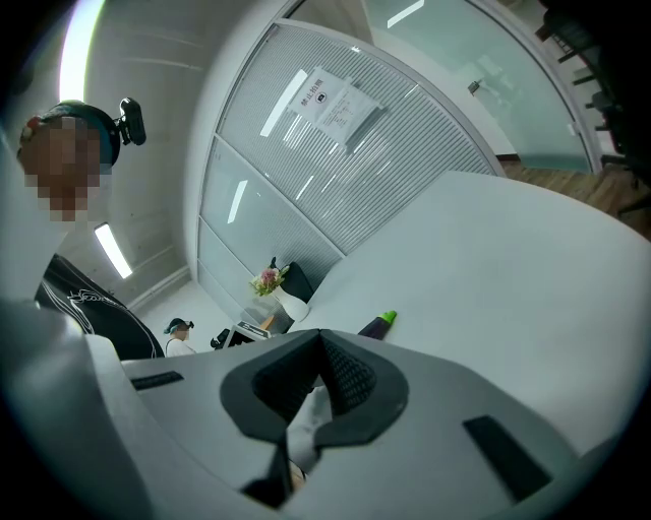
(1) At which pixel can you see the eggplant, and how far away, in inches? If something is missing from the image, reply "skip".
Solution: (374, 324), 9.9 in
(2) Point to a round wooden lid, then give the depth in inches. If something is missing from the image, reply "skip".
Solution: skip
